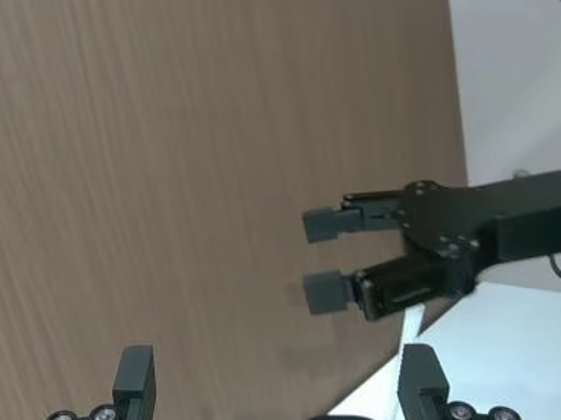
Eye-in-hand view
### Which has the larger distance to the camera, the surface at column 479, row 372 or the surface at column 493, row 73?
the surface at column 493, row 73

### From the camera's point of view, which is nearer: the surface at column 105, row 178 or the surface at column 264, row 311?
the surface at column 105, row 178

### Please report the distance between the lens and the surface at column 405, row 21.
about 653 mm

